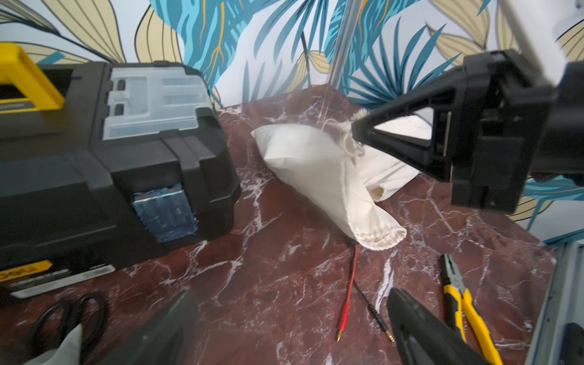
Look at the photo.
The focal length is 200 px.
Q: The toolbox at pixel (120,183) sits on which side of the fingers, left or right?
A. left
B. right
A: A.
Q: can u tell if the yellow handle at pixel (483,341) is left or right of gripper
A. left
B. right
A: B.
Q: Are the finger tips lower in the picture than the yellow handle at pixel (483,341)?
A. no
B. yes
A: A.
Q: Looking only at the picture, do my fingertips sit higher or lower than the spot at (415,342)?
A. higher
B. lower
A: A.
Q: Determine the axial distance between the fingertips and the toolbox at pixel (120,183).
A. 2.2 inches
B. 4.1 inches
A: B.
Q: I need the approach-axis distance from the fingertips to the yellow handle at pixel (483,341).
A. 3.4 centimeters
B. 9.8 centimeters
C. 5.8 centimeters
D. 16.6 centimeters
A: B.
